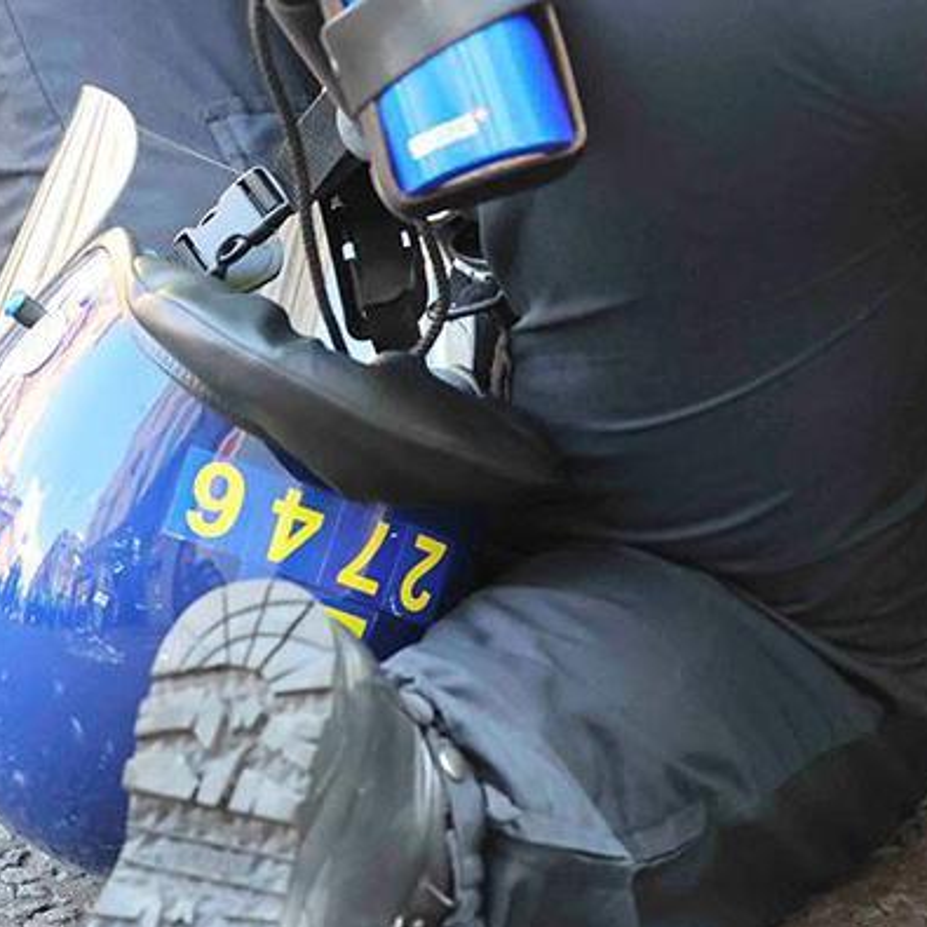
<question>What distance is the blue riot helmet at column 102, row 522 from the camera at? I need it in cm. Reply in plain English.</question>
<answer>Along the camera's viewing axis, the blue riot helmet at column 102, row 522 is 173 centimeters out.</answer>
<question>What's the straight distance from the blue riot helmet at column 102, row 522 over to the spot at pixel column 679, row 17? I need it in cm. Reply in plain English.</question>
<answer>Between the blue riot helmet at column 102, row 522 and the spot at pixel column 679, row 17, the distance is 36 centimeters.</answer>
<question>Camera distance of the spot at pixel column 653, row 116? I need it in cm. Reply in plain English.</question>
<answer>From where the picture was taken, the spot at pixel column 653, row 116 is about 165 centimeters away.</answer>
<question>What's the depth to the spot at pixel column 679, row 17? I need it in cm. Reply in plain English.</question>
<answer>The spot at pixel column 679, row 17 sits 162 centimeters from the camera.</answer>
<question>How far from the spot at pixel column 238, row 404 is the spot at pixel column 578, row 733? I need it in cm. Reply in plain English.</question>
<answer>The Euclidean distance from the spot at pixel column 578, row 733 to the spot at pixel column 238, row 404 measures 21 centimeters.</answer>
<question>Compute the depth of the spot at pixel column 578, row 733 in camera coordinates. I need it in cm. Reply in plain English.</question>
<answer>Seen from the camera, the spot at pixel column 578, row 733 lies at a depth of 167 centimeters.</answer>
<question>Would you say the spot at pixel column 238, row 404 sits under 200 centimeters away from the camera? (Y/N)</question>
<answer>Y</answer>
